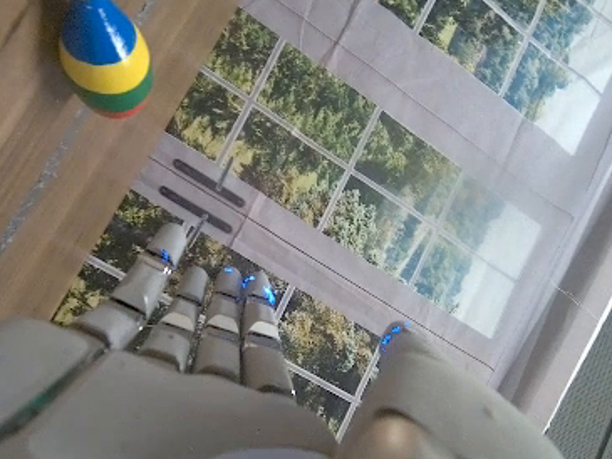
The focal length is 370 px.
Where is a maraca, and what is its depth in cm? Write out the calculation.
Pixel: (104, 57)
Edge pixels: (62, 65), (135, 25)
Size in the image = √((135 − 62)² + (65 − 25)²) = 83 px
Real size ≈ 5.1 cm
Distance = focal length × real size / size in the image = 370 × 5.1 / 83 = 22.7 cm
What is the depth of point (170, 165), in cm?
59.0
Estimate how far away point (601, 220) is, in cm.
76.3
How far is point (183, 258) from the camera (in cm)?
59.8
